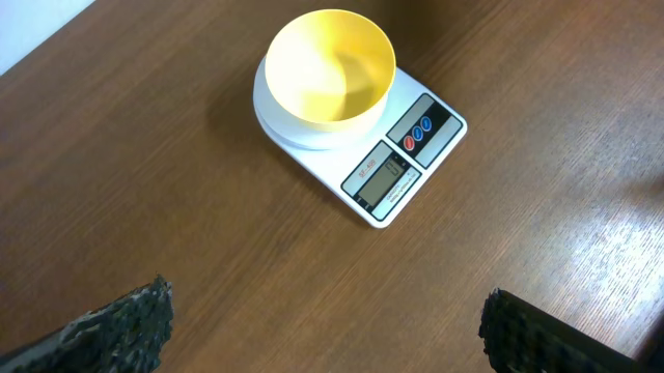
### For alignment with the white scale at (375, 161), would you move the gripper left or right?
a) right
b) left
a) right

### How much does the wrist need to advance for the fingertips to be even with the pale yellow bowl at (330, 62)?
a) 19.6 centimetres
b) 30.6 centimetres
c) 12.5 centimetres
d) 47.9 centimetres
b) 30.6 centimetres

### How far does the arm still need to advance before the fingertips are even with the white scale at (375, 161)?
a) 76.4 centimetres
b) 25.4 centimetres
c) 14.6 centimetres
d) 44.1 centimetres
b) 25.4 centimetres

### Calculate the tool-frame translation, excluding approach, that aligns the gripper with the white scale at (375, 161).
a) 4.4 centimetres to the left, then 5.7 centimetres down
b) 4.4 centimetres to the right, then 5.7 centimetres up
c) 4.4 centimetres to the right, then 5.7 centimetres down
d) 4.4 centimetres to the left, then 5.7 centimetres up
c) 4.4 centimetres to the right, then 5.7 centimetres down

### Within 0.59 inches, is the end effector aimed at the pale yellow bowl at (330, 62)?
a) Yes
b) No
b) No

